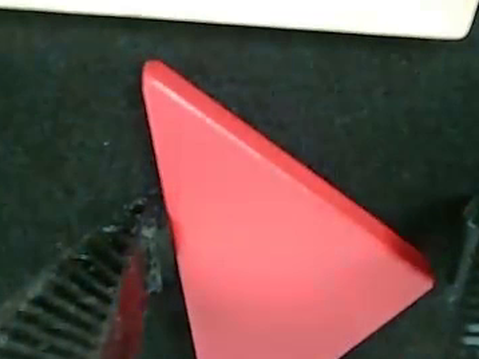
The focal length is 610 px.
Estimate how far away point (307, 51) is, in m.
0.108
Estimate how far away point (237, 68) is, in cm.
11.0
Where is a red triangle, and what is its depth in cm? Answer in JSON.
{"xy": [268, 261], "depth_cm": 11.9}
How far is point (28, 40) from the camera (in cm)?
10.8
